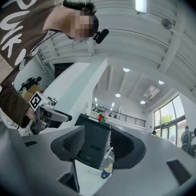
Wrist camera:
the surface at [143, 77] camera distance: 4.27 m.
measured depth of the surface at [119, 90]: 6.84 m.
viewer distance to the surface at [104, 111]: 7.38 m.
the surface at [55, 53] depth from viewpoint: 1.65 m.
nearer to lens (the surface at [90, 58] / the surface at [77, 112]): The surface at [77, 112].
